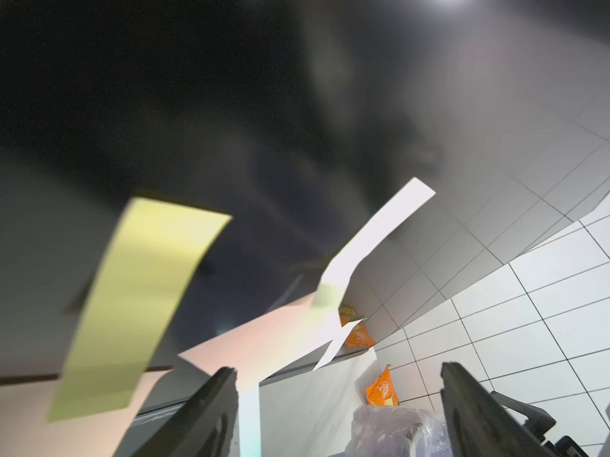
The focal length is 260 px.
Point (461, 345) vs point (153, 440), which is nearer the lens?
It looks like point (153, 440) is nearer.

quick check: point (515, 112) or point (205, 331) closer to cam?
Point (515, 112), by the look of it.

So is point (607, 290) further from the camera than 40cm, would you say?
yes

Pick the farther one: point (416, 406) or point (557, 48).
Point (416, 406), I'd say.

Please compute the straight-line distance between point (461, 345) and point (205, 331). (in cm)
Roughly 73.1cm.

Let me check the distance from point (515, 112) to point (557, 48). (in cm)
They're about 1.6cm apart.

